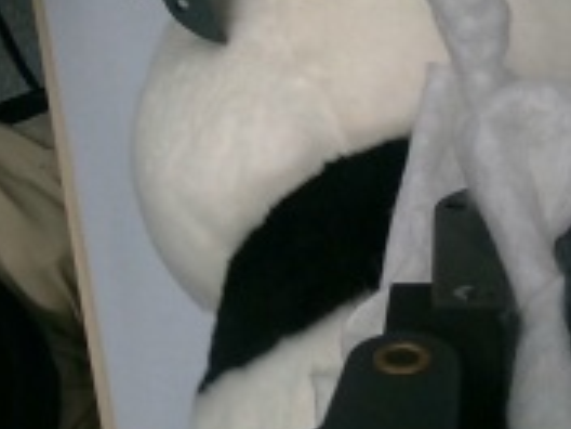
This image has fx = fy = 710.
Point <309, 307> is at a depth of 11.8 cm.
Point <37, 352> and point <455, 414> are 36.3 cm apart.
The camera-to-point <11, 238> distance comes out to 40.6 cm.
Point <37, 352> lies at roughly 39.3 cm from the camera.
